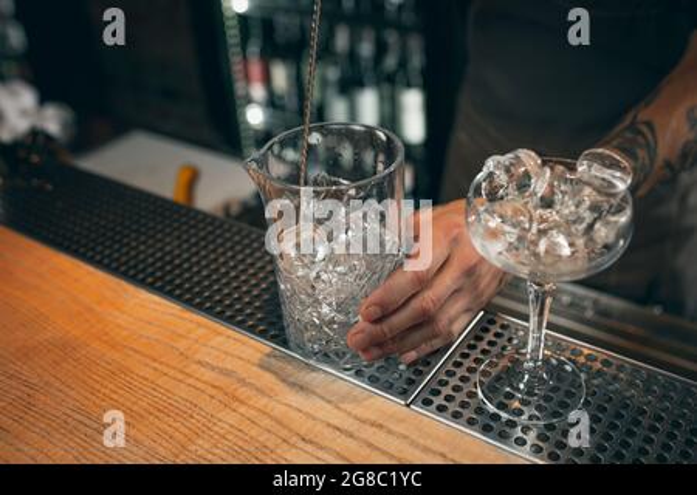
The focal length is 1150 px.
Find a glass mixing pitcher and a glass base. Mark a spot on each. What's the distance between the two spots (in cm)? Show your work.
Glass mixing pitcher: pixel (332, 229), depth ~ 69.9 cm
Glass base: pixel (530, 389), depth ~ 68.5 cm
Gap across the image ~ 15.2 cm
Depth gap = 69.9 - 68.5 = 1.4 cm
Total distance = sqrt(gap across the image**2 + depth gap**2) = sqrt(15.2**2 + 1.4**2) = 15.3 cm
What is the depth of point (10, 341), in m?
0.755
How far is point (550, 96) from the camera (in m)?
1.039
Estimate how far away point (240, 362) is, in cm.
71.7
